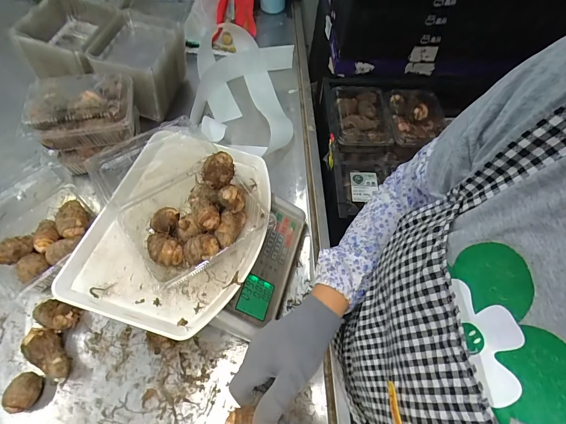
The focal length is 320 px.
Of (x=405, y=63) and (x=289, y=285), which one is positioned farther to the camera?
(x=405, y=63)

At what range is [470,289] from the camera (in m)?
0.22

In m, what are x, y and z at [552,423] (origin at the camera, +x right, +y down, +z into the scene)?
(0.143, 0.113, 0.171)

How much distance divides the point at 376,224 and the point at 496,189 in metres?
0.17

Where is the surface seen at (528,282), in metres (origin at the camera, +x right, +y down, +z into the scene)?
(0.145, 0.042, 0.189)

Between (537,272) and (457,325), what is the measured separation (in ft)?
0.20

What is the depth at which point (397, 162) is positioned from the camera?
786 millimetres

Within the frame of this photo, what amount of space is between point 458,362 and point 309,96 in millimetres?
641

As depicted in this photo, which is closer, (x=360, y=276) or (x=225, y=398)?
(x=360, y=276)

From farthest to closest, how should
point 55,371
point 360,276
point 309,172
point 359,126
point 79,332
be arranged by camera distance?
point 359,126 > point 309,172 > point 79,332 > point 55,371 > point 360,276

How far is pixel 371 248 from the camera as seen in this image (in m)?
0.38

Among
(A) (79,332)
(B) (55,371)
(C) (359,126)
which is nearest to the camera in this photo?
(B) (55,371)

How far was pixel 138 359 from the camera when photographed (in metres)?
0.49

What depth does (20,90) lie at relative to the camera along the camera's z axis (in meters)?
1.25

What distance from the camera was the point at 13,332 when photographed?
0.50 m

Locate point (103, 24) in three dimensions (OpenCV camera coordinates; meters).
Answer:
(-0.394, -0.413, 0.702)

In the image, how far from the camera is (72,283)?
1.373 feet

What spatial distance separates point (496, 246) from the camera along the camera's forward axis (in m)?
0.21

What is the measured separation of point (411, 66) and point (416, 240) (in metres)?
0.64

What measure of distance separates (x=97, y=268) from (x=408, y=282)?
394mm

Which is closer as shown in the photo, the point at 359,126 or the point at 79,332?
the point at 79,332

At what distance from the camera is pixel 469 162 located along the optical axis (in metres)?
0.27

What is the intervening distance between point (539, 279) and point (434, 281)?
0.224 feet
